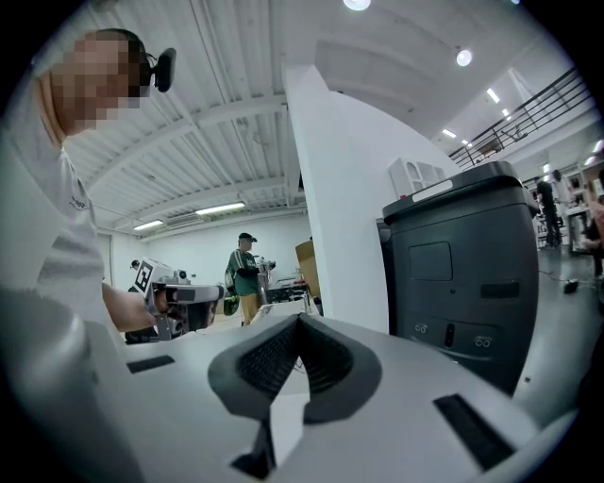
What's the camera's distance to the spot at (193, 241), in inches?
approximately 135.1 in

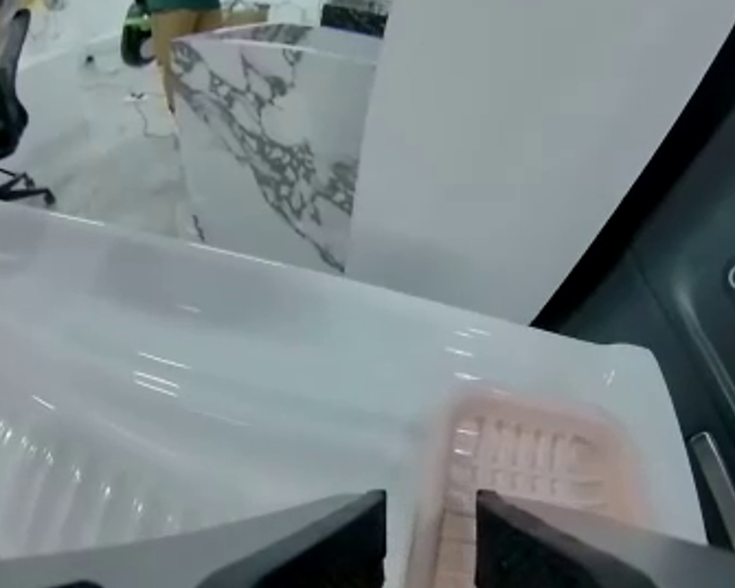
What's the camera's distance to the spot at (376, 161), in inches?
approximately 11.4 in

